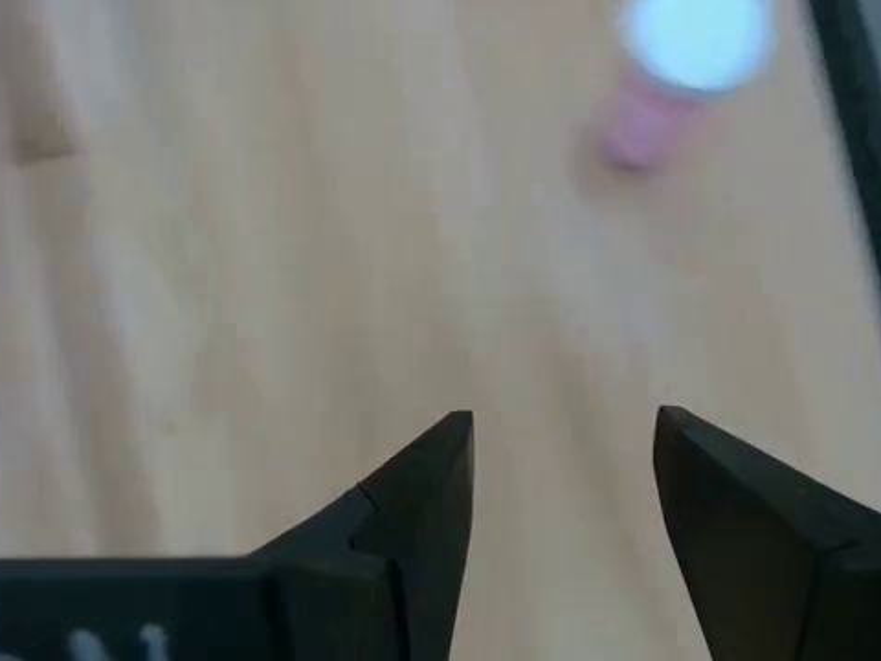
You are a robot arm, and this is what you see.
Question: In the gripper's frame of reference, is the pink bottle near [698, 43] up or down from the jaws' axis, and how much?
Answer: Up by 6.8 centimeters

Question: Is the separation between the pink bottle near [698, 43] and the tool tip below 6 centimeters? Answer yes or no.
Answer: No

